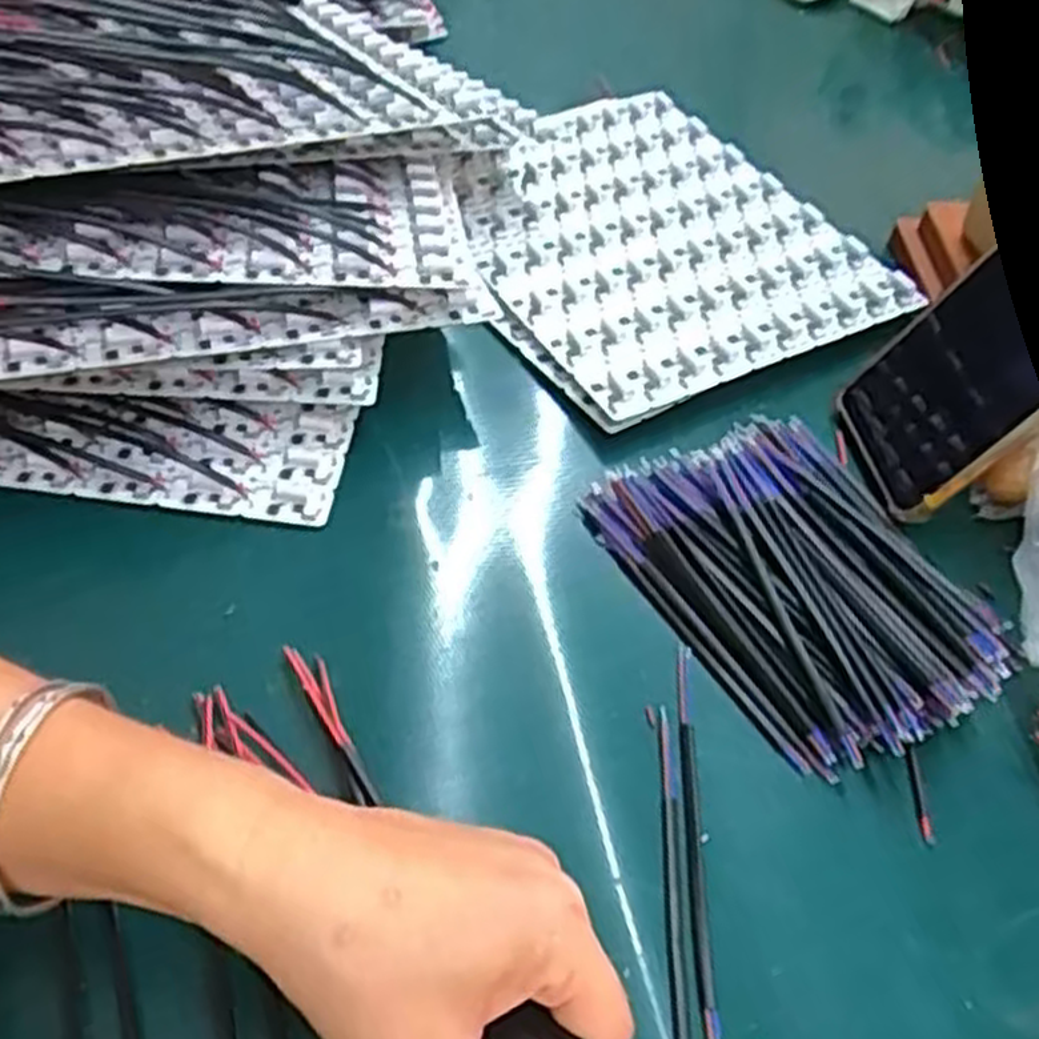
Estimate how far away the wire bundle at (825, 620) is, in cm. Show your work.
Opposite edges: (670, 453), (920, 743)
True size ≈ 15.5 cm
Apparent size = √((920 − 670)² + (743 − 453)²) = 383 px
Focal length ≈ 1010 px
Depth = focal length × true size ÷ apparent size = 1010 × 15.5 ÷ 383 = 40.9 cm
